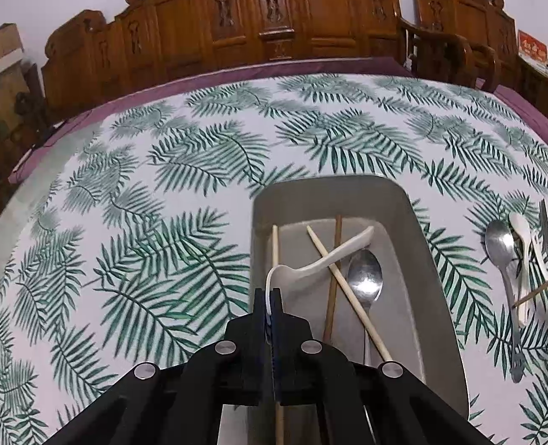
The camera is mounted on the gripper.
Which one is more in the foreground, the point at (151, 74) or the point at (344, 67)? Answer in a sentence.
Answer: Of the point at (151, 74) and the point at (344, 67), nearest the camera position is the point at (344, 67).
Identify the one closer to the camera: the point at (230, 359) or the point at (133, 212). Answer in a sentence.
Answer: Between the point at (230, 359) and the point at (133, 212), the one closer to the camera is the point at (230, 359).
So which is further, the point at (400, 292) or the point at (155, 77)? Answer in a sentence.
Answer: Between the point at (400, 292) and the point at (155, 77), the more distant from the lens is the point at (155, 77).
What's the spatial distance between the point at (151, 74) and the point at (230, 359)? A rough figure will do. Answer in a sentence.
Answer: The point at (151, 74) and the point at (230, 359) sit about 1.42 metres from each other.
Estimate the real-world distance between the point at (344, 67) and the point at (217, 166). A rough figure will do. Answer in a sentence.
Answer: The distance of the point at (344, 67) from the point at (217, 166) is about 0.85 metres.
